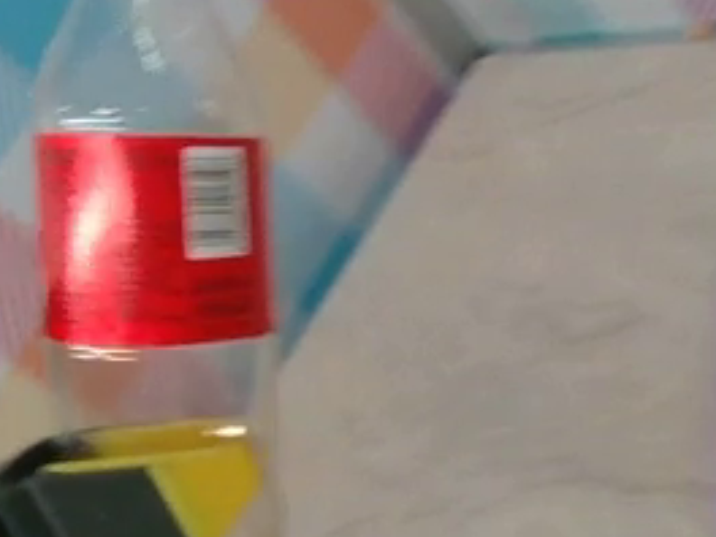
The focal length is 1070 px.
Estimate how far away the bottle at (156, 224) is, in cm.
31.9
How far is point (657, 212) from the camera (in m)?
0.712
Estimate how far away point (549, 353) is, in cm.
70.0
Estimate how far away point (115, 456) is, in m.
0.330
